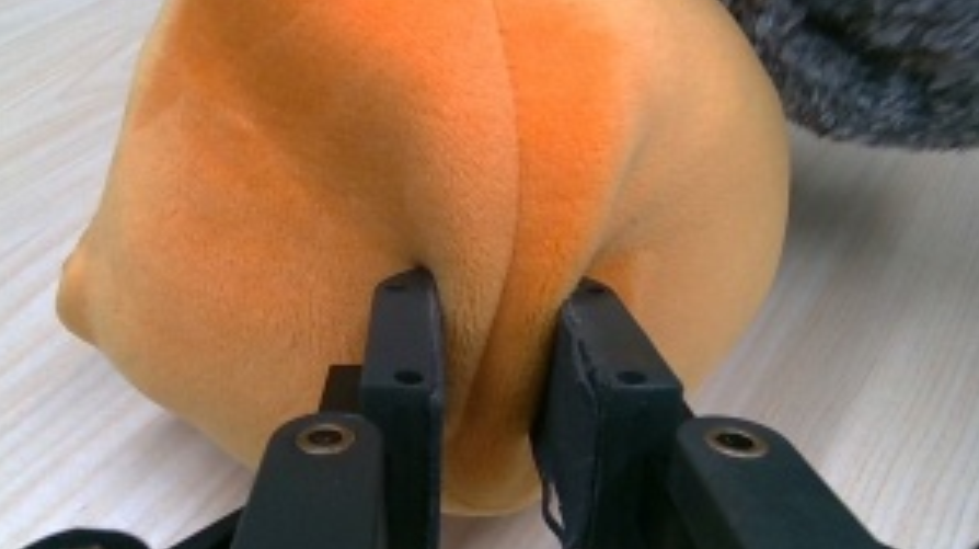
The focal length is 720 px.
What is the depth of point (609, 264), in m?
0.10
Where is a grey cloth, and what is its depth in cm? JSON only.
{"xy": [937, 41], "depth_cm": 14.1}
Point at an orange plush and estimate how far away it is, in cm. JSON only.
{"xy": [455, 90], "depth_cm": 8.7}
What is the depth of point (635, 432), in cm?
7.5
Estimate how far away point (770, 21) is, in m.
0.15
